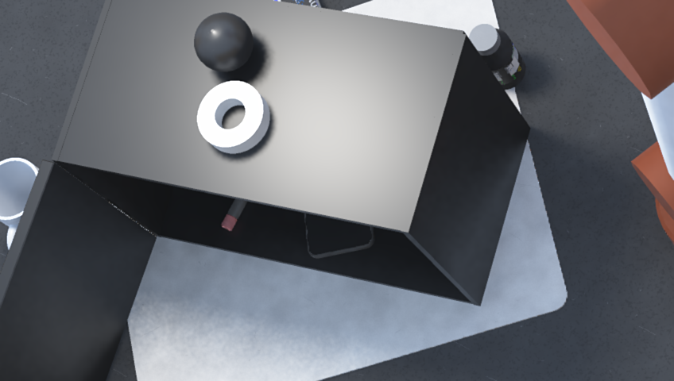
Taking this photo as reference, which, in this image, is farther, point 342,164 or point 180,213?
point 180,213

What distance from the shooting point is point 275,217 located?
7.076ft

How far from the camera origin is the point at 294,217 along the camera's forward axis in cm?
214.9

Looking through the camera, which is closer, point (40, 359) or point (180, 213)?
point (40, 359)

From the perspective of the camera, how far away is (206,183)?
1.91 m

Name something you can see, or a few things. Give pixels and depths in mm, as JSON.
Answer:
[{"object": "ball", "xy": [223, 42], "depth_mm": 1895}]

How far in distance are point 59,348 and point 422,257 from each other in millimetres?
384

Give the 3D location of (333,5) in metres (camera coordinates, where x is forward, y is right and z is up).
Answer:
(2.228, -0.004, 0.205)

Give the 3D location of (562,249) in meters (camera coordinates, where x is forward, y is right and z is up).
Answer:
(2.051, 0.229, -0.060)

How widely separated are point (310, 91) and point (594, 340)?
0.39 metres

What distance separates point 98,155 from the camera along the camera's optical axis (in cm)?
196.2

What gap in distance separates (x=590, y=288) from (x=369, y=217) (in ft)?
0.98

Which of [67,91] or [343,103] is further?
[67,91]

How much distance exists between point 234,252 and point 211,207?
0.191 feet

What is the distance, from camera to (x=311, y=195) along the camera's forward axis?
6.146 ft

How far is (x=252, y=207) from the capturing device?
2.17 meters

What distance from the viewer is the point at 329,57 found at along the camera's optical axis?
6.278 feet

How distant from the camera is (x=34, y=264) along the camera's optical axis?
1983mm
